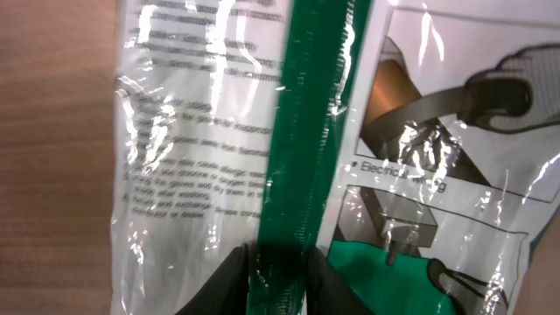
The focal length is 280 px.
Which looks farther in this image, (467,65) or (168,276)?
(168,276)

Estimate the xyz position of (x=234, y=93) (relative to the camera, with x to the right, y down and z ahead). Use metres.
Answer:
(-0.014, -0.021, 0.093)

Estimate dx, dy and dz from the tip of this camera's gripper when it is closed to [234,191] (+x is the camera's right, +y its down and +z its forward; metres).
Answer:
(-0.014, -0.023, 0.003)

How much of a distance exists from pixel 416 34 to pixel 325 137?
0.041 meters

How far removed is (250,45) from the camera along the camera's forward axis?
89 mm

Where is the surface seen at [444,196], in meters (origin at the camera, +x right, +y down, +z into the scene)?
(0.054, 0.013, 0.091)

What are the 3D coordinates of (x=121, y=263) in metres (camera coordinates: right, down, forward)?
(-0.064, 0.044, 0.115)

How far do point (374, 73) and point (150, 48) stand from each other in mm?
74

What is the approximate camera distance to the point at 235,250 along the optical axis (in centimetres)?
8.7

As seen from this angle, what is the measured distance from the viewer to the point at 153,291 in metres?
0.113

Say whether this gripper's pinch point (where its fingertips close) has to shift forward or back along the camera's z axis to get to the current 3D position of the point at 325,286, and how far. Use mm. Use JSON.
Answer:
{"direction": "back", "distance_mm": 29}

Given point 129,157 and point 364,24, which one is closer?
point 364,24

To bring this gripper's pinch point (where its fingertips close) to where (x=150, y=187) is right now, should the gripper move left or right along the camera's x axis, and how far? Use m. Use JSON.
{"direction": "left", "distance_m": 0.046}

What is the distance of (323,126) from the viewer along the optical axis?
92 mm

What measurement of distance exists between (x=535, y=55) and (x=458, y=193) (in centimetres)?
4.5

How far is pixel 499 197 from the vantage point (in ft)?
0.294

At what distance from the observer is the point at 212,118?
95mm

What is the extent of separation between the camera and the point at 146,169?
0.338 ft

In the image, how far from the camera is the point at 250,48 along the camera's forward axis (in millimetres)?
89

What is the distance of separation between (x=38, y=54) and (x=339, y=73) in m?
0.111

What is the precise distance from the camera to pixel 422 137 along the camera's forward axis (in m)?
0.090

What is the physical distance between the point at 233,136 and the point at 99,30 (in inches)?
2.40

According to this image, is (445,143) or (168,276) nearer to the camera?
(445,143)

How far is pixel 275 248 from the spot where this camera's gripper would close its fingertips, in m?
0.005

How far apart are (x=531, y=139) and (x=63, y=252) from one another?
181 millimetres
